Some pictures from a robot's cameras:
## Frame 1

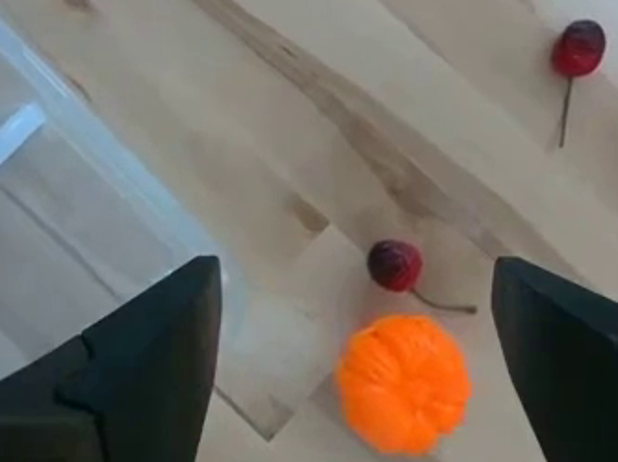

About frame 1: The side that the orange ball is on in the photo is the right.
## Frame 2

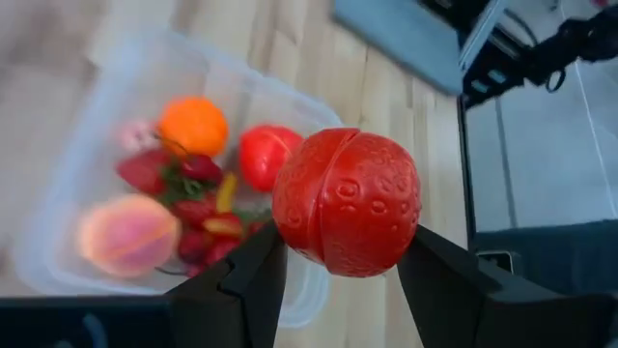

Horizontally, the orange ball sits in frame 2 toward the left.
